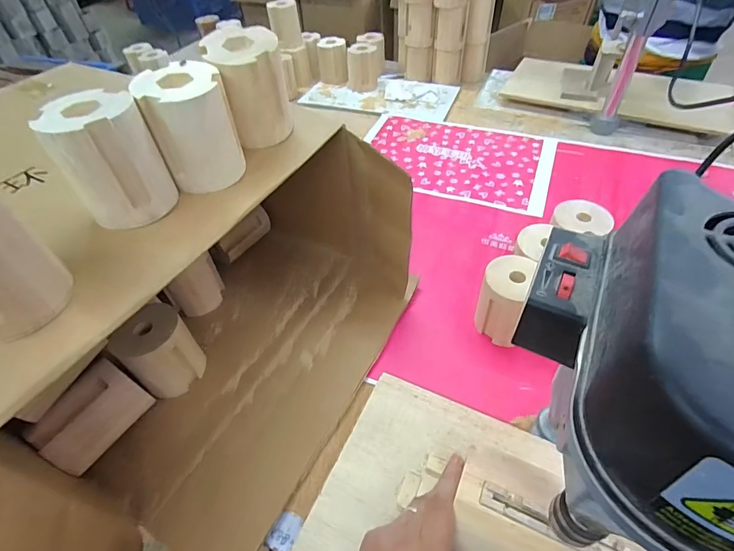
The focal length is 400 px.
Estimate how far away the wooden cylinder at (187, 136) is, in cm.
39.6
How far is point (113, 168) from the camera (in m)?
0.327
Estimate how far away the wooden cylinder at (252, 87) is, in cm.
43.4
